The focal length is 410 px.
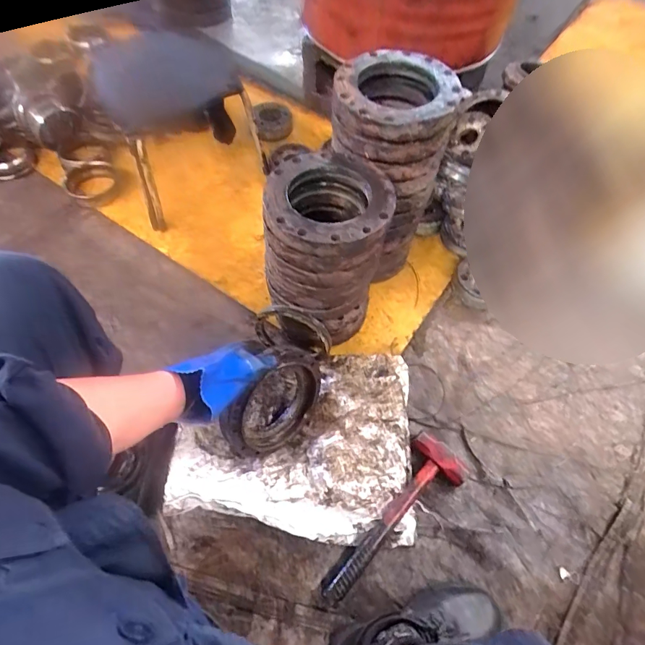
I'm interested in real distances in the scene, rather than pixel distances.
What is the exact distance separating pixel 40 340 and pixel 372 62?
63.4cm

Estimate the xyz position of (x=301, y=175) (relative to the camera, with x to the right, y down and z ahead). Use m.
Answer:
(-0.033, -0.235, 0.652)

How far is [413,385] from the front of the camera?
2.734ft

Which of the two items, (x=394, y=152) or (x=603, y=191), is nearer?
(x=394, y=152)

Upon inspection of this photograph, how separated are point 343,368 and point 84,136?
1300 mm

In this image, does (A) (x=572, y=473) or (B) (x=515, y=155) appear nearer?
(A) (x=572, y=473)

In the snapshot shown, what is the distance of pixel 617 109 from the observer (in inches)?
46.37

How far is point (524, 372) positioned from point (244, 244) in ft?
2.36

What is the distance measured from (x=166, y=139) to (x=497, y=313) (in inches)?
37.33

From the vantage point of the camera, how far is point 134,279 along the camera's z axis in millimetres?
970

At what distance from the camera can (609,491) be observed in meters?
0.75

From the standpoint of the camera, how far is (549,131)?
104.7 centimetres

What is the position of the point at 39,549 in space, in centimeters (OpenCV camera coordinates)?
(-18.1, 14.5, 26.1)

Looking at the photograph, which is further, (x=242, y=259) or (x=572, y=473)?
(x=242, y=259)

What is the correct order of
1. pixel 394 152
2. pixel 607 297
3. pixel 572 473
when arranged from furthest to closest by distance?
pixel 607 297
pixel 572 473
pixel 394 152

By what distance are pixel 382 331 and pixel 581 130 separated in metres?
0.82

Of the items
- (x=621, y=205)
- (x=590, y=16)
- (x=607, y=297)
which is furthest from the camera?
(x=590, y=16)

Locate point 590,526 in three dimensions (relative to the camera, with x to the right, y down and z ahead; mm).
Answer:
(471, 358, 718)

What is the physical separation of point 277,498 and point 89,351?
414 mm

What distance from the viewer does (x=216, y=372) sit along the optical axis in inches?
19.76

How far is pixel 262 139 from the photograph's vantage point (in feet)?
3.54

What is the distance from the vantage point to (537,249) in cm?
92.7

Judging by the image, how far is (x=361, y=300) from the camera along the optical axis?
2.567ft
